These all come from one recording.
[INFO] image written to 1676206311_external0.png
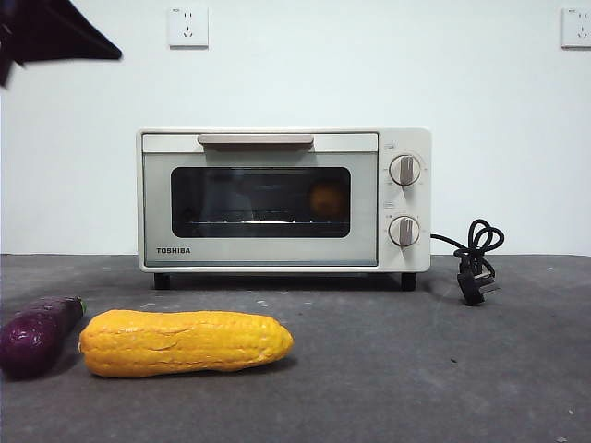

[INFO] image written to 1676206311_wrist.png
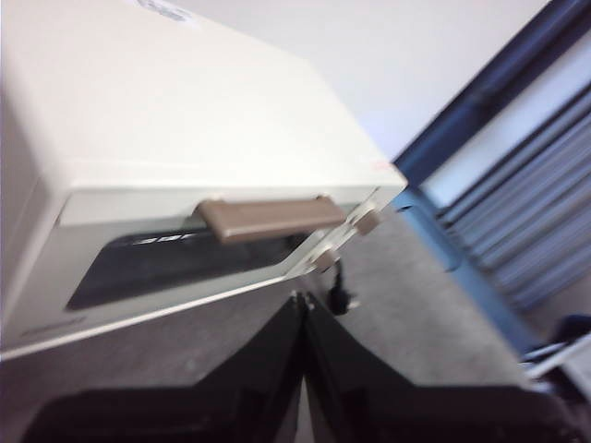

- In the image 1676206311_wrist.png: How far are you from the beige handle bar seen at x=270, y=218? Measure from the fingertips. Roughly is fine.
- 0.16 meters.
